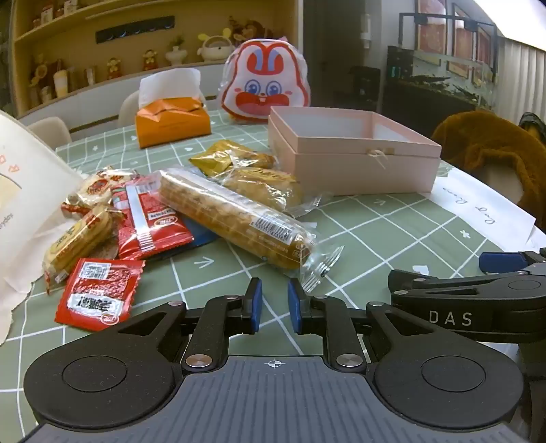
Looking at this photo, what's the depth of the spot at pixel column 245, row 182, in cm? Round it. That's 23 cm.
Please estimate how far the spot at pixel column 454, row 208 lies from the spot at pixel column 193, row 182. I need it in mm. roughly 303 mm
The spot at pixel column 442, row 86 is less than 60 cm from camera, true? no
